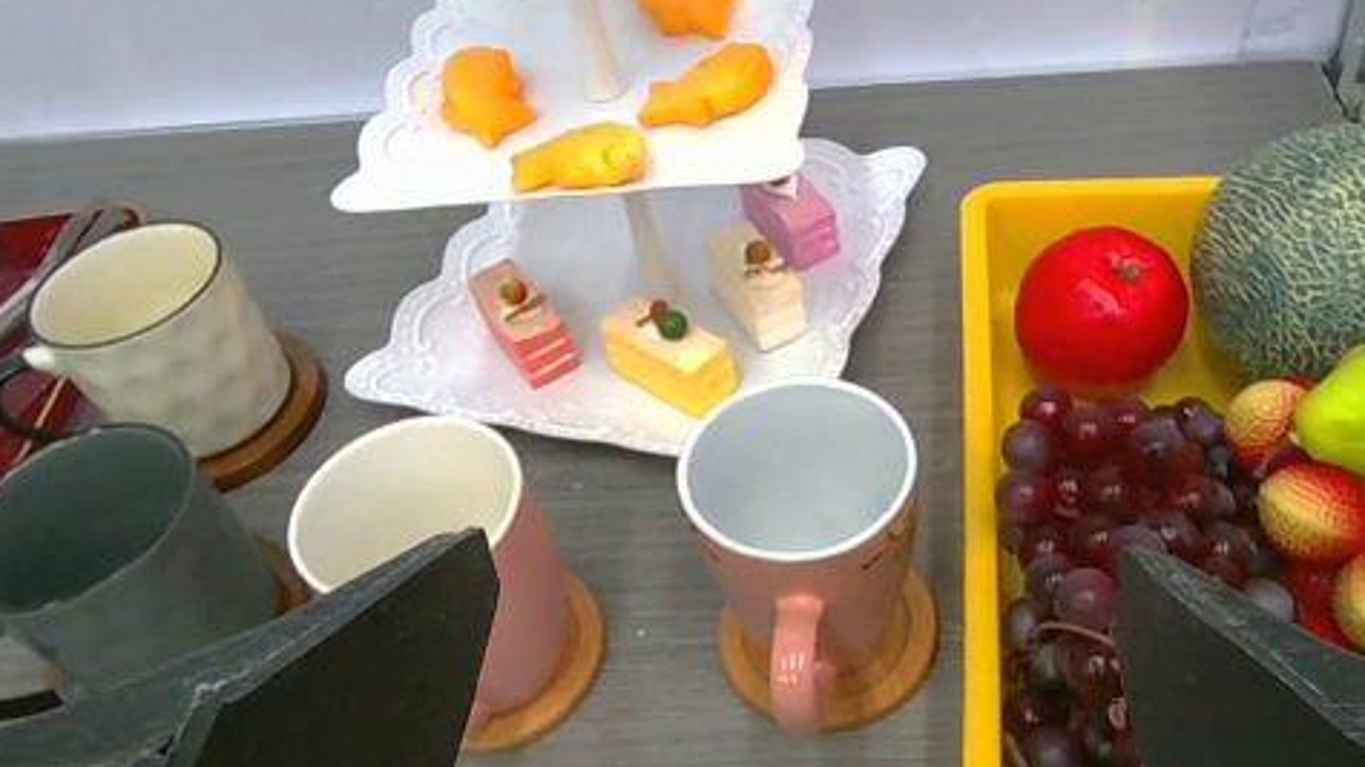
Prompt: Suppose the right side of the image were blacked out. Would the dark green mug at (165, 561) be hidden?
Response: No.

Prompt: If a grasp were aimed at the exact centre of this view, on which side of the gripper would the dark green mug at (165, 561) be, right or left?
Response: Left.

